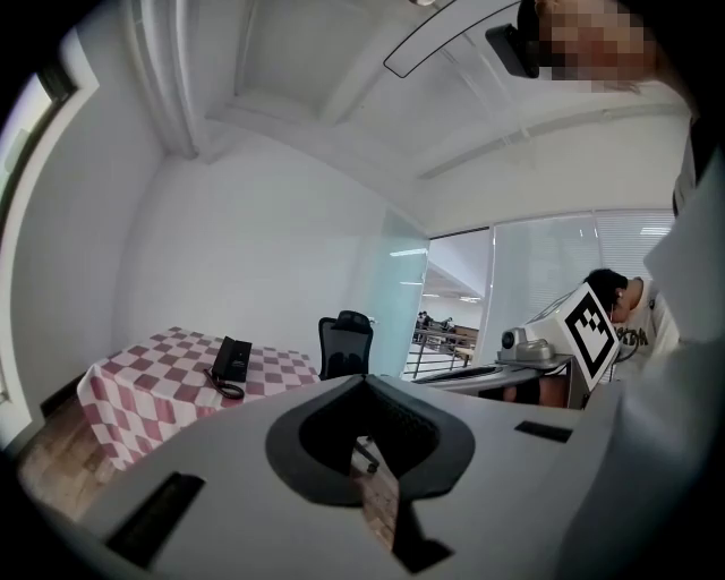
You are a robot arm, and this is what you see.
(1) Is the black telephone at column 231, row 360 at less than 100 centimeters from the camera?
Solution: Yes.
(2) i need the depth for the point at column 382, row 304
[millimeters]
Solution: I'd estimate 2008 millimeters.
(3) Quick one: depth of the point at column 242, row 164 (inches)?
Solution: About 46 inches from the camera.
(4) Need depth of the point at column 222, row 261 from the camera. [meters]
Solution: Estimated at 1.17 meters.
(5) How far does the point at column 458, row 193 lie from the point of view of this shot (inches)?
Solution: I'd say 82 inches.
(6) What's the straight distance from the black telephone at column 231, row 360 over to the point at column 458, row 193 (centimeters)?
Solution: ~294 centimeters
